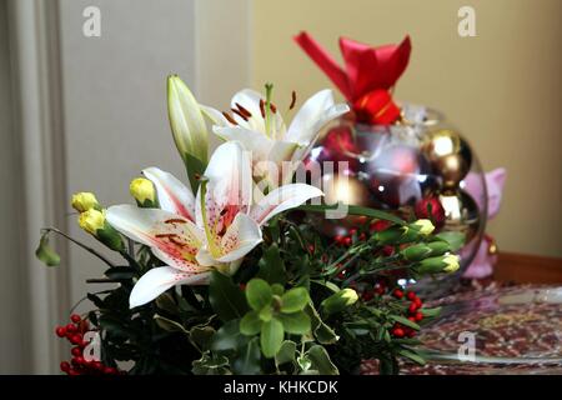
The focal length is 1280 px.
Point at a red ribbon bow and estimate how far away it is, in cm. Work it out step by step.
Pixel: (364, 74)
Endpoints: (300, 34), (399, 109)
Span in pixels = √((399 − 300)² + (109 − 34)²) = 124 px
Actual span ≈ 17.0 cm
Depth = focal length × actual span ÷ span in pixels = 1280 × 17.0 ÷ 124 = 175.5 cm
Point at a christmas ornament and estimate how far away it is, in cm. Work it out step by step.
Pixel: (461, 214)
Endpoints: (448, 193), (473, 236)
Span in pixels = √((473 − 448)² + (236 − 193)²) = 50 px
Actual span ≈ 6.8 cm
Depth = focal length × actual span ÷ span in pixels = 1280 × 6.8 ÷ 50 = 174.1 cm
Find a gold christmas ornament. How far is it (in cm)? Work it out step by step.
Pixel: (344, 196)
Endpoints: (332, 236), (351, 175)
Span in pixels = √((351 − 332)² + (236 − 175)²) = 64 px
Actual span ≈ 8.1 cm
Depth = focal length × actual span ÷ span in pixels = 1280 × 8.1 ÷ 64 = 162.0 cm
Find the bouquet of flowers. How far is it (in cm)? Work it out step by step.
Pixel: (246, 259)
Endpoints: (36, 251), (456, 263)
Span in pixels = √((456 − 36)² + (263 − 251)²) = 420 px
Actual span ≈ 38.3 cm
Depth = focal length × actual span ÷ span in pixels = 1280 × 38.3 ÷ 420 = 116.7 cm
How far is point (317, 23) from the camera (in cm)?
202.7
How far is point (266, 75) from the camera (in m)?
1.976
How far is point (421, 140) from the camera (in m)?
1.736
